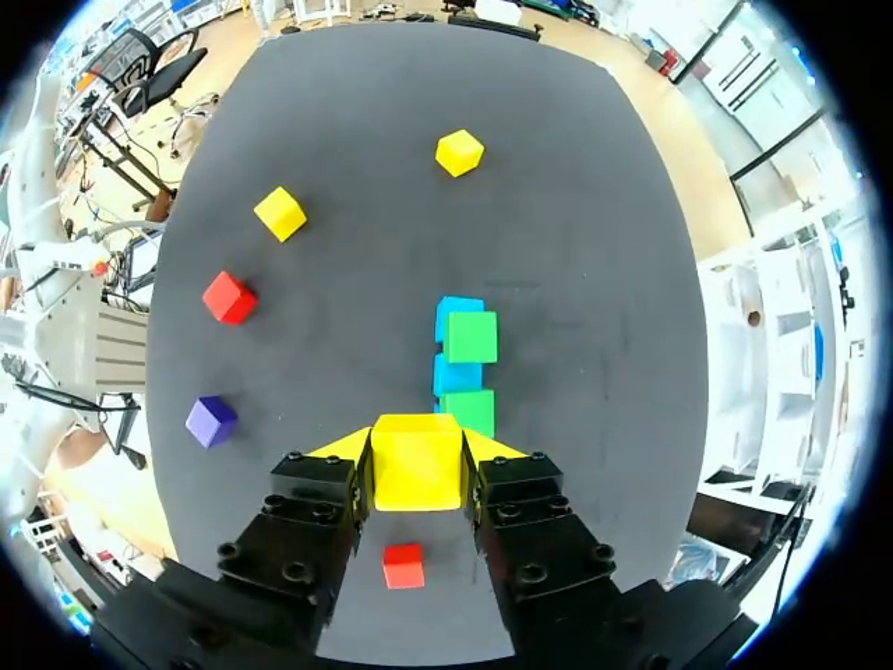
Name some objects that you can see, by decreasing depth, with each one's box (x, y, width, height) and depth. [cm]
- blue cube: [435, 296, 49, 47], 20.4 cm
- blue cube: [433, 353, 50, 45], 19.8 cm
- red cube: [202, 271, 55, 54], 19.0 cm
- purple cube: [186, 396, 51, 52], 17.4 cm
- green cube: [444, 311, 54, 52], 17.4 cm
- red cube: [382, 543, 42, 46], 17.2 cm
- green cube: [440, 389, 55, 49], 16.8 cm

